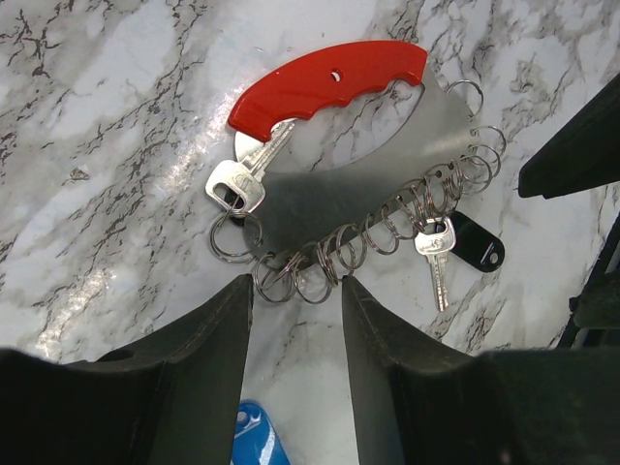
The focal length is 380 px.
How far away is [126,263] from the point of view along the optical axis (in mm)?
158

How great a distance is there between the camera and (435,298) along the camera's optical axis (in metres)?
0.213

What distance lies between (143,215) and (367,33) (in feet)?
0.490

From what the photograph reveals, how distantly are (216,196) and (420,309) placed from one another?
0.409 feet

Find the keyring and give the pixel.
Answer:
(235, 186)

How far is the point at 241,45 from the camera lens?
0.179 meters

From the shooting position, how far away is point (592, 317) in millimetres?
87

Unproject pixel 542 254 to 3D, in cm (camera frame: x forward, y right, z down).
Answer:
(24.4, 14.9, 1.1)

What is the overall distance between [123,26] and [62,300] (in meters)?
0.118

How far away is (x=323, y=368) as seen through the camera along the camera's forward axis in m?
0.188

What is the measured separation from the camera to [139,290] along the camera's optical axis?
16.0 cm

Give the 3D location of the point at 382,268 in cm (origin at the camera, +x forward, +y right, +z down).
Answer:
(20.1, 3.7, 1.7)

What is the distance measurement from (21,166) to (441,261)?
0.203 m

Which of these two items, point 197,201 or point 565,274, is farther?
point 565,274

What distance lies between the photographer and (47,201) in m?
0.149

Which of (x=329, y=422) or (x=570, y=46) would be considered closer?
(x=329, y=422)

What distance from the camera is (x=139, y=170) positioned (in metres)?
0.161

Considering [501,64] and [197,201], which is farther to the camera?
[501,64]
